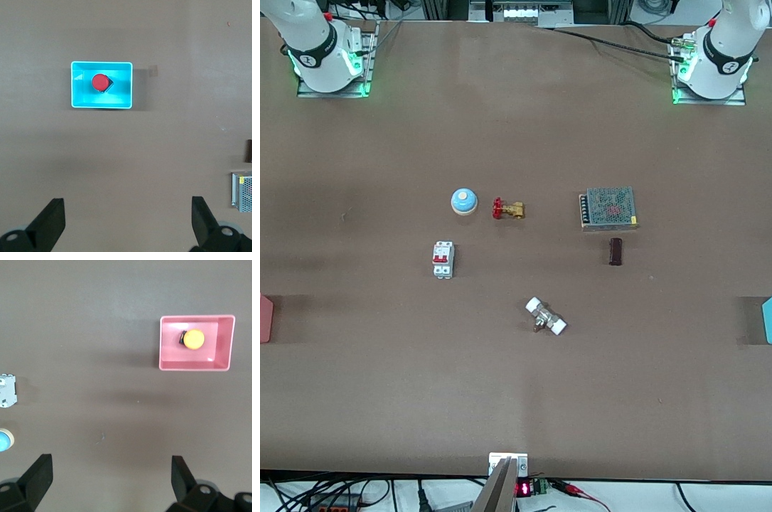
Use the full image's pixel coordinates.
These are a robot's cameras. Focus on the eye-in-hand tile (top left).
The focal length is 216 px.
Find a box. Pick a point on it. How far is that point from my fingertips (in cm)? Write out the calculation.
Where the fingertips would meet: pixel (129, 202), depth ~ 16.4 cm
Box: pixel (122, 91), depth ~ 57.2 cm
Ahead = object depth - fingertip depth = 57.2 - 16.4 = 40.8 cm
Right of the fingertips ~ -4.5 cm
Down from the fingertips ~ -14.0 cm
Straight-line distance = sqrt(ahead**2 + right**2 + down**2) = sqrt(40.8**2 + (-4.5)**2 + (-14.0)**2) = 43.4 cm
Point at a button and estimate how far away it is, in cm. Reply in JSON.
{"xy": [100, 82], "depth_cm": 49.2}
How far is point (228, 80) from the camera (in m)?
0.57
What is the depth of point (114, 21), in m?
0.56
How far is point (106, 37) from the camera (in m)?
0.56
